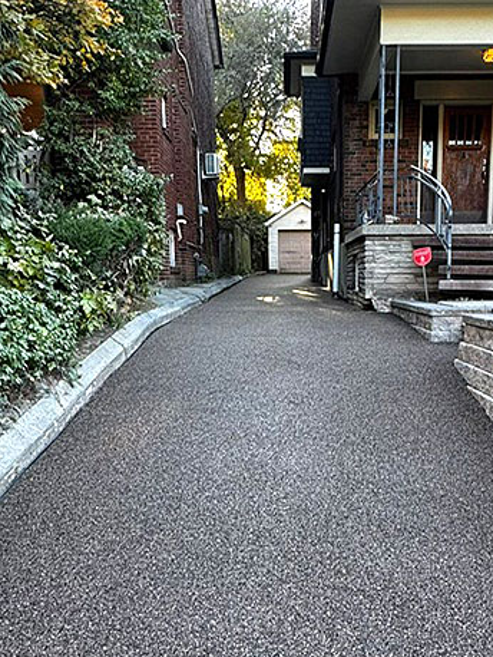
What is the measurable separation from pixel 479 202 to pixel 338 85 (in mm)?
3847

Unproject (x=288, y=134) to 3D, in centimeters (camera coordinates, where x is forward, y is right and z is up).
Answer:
(3561, 225, 969)

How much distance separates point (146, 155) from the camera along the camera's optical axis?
1153 centimetres

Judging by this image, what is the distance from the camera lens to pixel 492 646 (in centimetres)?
224

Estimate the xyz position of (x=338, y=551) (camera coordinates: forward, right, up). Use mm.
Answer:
(2833, 400, -961)

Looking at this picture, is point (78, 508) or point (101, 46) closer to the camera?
point (78, 508)

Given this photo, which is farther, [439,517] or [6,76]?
[6,76]

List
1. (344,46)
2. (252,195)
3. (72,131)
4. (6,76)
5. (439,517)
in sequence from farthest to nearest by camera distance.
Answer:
(252,195) → (344,46) → (72,131) → (6,76) → (439,517)

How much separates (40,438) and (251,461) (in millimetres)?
1205

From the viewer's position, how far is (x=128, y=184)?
979 cm

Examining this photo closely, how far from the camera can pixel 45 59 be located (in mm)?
6773

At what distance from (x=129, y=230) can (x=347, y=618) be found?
5.14 metres

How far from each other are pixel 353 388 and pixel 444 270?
4.80m

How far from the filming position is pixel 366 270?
9946mm

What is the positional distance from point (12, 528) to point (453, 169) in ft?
37.3

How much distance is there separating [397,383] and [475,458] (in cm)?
139

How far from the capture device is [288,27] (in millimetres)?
28075

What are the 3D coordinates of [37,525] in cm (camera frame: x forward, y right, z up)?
(311, -95, -91)

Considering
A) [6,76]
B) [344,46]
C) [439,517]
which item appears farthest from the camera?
[344,46]

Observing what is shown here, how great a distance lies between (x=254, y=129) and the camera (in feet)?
107

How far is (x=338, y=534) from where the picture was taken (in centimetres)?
297

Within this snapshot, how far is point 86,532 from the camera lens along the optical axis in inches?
120
